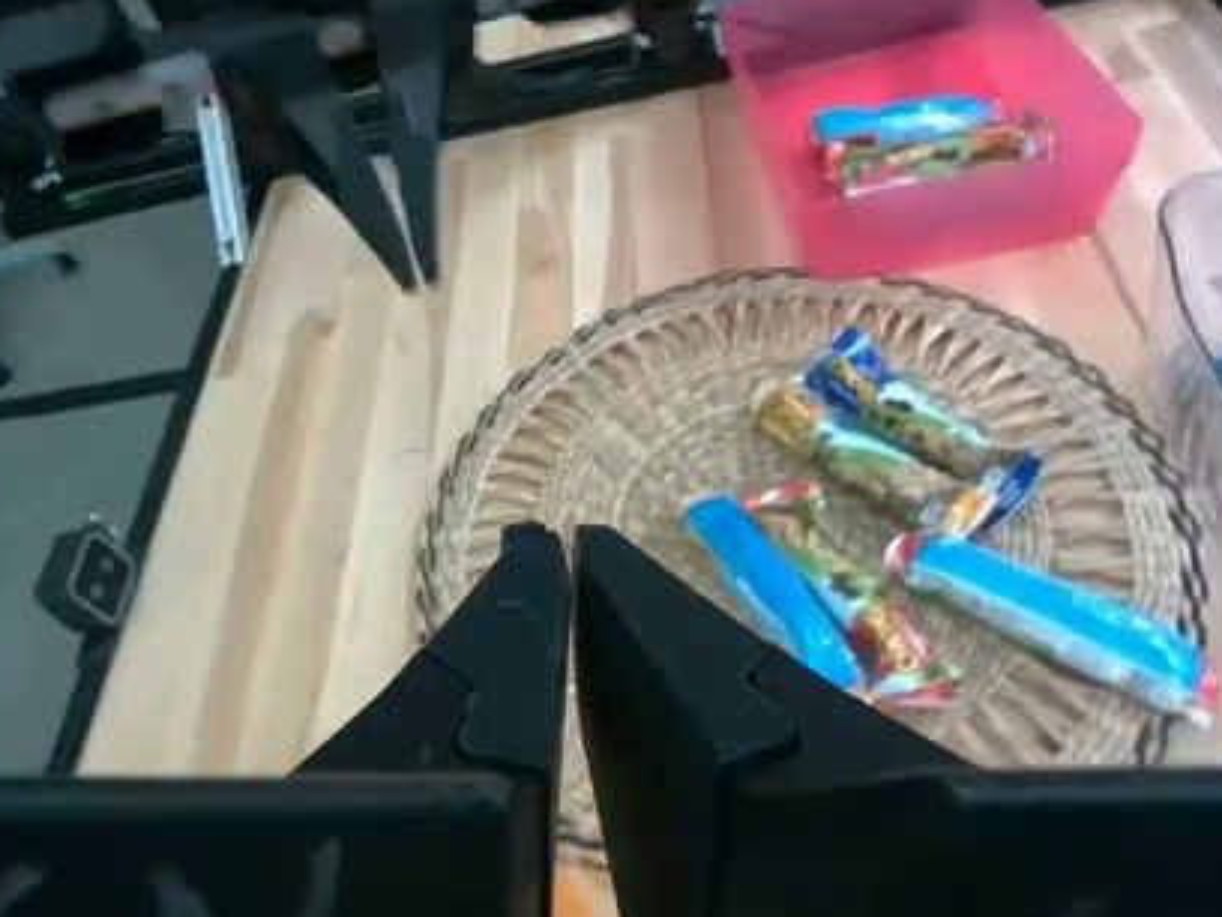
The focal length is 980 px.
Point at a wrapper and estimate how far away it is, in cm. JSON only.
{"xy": [1052, 612], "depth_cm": 40.4}
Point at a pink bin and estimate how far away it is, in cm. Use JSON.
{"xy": [920, 25], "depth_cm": 71.6}
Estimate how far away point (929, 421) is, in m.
0.48
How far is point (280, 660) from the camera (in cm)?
53.4
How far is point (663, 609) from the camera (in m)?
0.08
